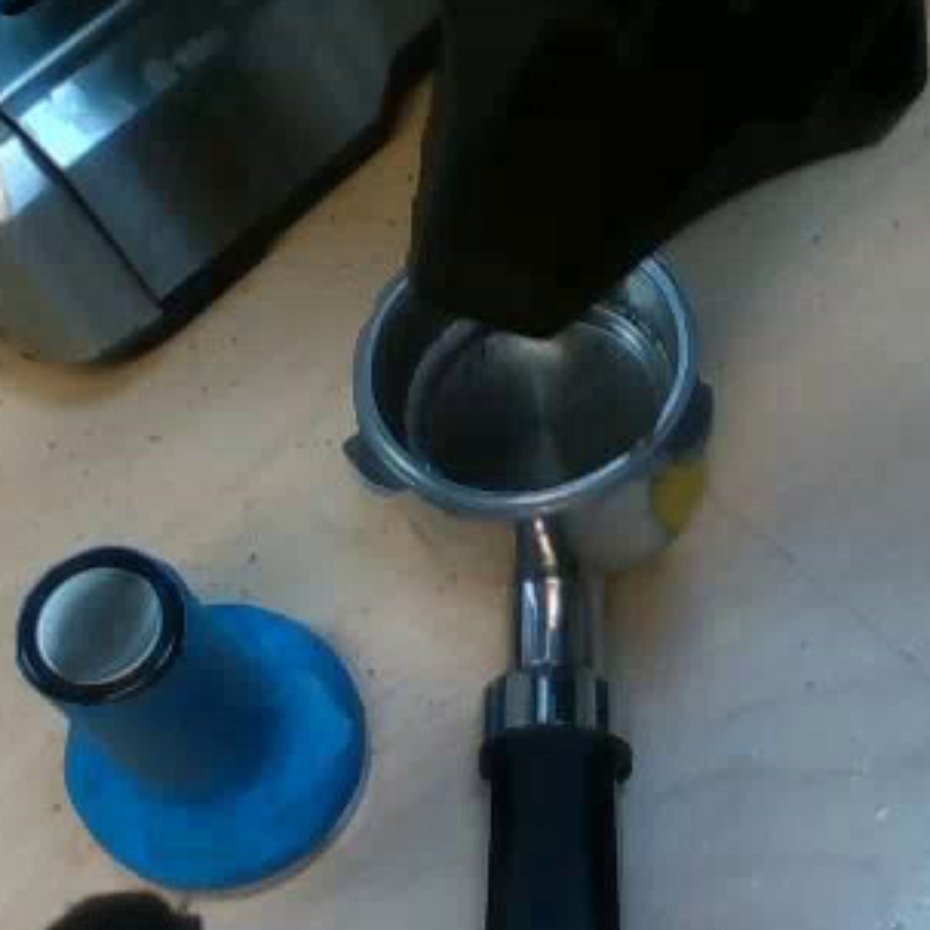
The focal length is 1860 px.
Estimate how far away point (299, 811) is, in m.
0.311
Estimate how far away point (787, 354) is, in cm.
35.6
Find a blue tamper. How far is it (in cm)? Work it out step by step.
Position in the image: (213, 713)
Endpoints: (118, 860), (232, 604)
Apparent span = √((232 - 118)² + (860 - 604)²) = 280 px
True span ≈ 4.7 cm
Distance = focal length × true span / apparent span = 1860 × 4.7 / 280 = 31.2 cm
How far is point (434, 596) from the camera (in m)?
0.340
